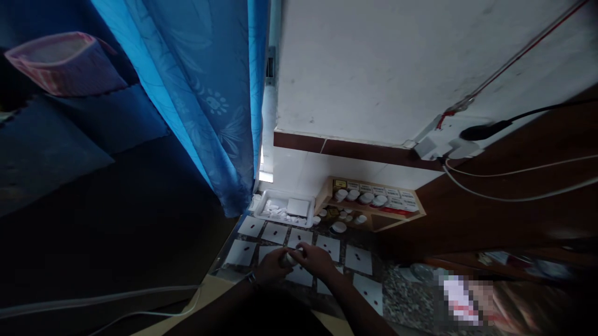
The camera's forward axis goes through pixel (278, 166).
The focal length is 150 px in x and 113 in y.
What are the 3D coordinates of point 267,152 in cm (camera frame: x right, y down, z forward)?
(-4.9, -8.2, 66.3)

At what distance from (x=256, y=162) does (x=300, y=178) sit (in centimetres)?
22.5

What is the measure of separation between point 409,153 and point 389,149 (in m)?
0.050

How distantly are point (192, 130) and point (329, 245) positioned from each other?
774mm

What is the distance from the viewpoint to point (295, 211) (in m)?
0.727

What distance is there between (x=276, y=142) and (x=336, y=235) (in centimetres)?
75.1

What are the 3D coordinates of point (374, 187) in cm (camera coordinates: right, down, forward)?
(34.8, 10.0, 53.6)

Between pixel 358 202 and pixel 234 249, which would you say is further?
pixel 234 249

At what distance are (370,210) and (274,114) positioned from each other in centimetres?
57.3

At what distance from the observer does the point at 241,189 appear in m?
0.813

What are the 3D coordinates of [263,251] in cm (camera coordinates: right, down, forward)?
(-5.9, 45.8, 59.9)

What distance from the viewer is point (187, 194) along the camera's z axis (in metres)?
1.481

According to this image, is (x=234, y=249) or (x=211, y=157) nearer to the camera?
(x=211, y=157)

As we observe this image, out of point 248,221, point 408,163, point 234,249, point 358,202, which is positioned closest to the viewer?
point 408,163

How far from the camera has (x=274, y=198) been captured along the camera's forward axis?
801 mm

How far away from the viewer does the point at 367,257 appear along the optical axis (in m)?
0.600

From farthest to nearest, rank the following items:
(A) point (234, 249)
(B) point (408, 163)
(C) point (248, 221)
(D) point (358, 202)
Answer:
(C) point (248, 221) → (A) point (234, 249) → (D) point (358, 202) → (B) point (408, 163)

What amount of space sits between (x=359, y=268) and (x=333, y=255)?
9.8 centimetres

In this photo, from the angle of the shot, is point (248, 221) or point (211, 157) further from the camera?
point (248, 221)

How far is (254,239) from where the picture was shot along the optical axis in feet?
2.106

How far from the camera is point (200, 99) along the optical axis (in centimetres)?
28.7

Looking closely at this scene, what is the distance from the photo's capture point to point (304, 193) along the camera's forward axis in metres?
0.722

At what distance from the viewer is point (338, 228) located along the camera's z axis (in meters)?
0.620
